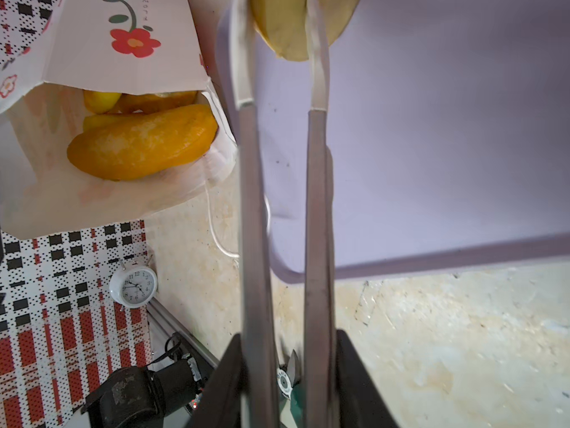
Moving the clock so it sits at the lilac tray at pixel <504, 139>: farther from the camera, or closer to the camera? Closer.
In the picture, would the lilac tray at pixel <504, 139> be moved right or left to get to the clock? Left.
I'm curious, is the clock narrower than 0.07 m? No.
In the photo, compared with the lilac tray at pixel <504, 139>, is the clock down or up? Down.
